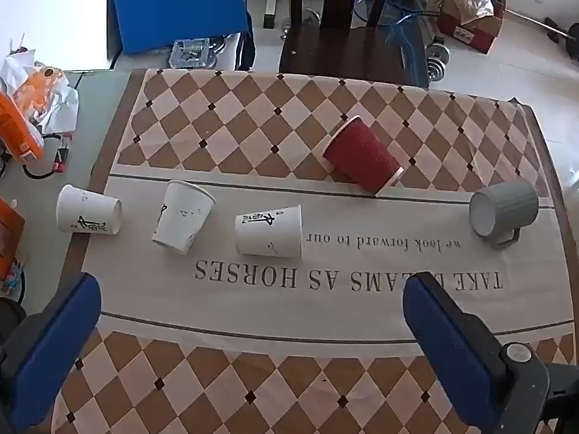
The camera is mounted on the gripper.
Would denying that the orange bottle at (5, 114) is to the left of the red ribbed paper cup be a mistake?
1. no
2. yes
2
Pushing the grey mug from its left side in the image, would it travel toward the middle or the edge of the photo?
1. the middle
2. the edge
2
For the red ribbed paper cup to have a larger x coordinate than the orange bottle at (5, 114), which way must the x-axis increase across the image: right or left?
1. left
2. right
2
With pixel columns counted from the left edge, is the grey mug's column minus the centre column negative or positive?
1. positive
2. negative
1
